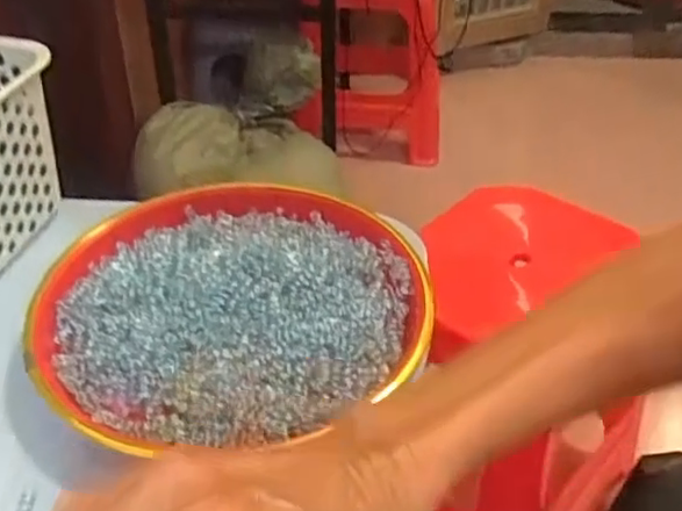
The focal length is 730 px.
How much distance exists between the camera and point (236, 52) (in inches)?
79.79

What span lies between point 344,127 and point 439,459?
1858 millimetres

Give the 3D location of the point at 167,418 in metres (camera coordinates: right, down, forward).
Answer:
(-0.087, 0.082, 0.367)

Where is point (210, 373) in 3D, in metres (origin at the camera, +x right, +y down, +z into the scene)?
(-0.068, 0.062, 0.384)

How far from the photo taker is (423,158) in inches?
86.85

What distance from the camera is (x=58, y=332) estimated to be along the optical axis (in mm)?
409

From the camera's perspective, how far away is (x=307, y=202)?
490 mm

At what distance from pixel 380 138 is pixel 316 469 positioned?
1.919 meters

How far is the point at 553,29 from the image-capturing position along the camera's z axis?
8.797ft

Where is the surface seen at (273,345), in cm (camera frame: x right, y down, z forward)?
(-3.6, 4.9, 39.6)

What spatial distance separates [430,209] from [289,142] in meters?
0.560

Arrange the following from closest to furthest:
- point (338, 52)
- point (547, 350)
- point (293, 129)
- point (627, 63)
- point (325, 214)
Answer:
point (547, 350) < point (325, 214) < point (293, 129) < point (338, 52) < point (627, 63)

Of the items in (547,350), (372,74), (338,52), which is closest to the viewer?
(547,350)

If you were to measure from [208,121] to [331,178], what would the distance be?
0.347 metres

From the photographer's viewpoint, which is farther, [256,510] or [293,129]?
[293,129]

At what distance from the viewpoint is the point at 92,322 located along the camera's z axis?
1.310 feet

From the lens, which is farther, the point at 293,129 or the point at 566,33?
the point at 566,33

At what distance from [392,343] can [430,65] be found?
1.743 m

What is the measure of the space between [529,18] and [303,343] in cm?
241.4

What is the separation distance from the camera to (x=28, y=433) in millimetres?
379

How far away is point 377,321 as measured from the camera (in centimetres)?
41.2

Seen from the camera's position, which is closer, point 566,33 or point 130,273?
point 130,273

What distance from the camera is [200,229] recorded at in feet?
1.506
